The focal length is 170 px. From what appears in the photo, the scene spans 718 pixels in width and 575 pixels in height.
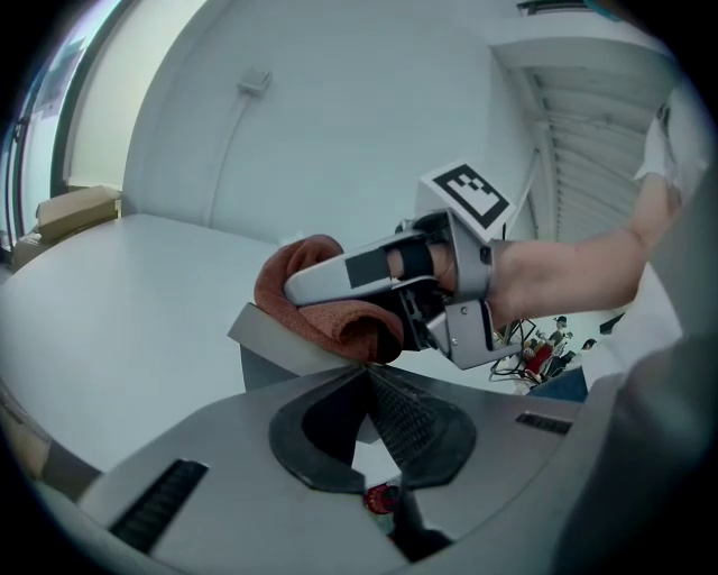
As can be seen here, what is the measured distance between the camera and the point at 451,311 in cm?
12.0

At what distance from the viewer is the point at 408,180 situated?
65.1cm

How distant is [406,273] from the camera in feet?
0.40

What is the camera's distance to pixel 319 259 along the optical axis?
0.468 ft

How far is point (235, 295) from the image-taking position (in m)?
0.26

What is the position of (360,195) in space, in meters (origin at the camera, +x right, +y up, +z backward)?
(-0.002, 0.348, -0.608)

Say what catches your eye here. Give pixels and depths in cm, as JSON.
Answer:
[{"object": "cloth", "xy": [320, 320], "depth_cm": 11.8}, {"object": "grey slab", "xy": [275, 343], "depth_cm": 9.6}]

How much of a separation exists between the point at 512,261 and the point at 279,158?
0.64 meters

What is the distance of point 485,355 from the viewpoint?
0.12 m

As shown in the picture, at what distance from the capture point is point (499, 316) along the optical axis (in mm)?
123

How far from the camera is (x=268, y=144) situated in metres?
0.40

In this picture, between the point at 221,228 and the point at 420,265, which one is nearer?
the point at 420,265

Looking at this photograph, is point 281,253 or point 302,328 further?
point 281,253

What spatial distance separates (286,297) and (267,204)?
0.53 m

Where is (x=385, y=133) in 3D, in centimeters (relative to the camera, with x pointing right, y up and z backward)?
(9.0, 57.6, -50.6)

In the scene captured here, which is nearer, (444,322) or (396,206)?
(444,322)

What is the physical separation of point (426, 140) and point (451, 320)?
83.2cm

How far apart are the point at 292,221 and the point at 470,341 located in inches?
24.24
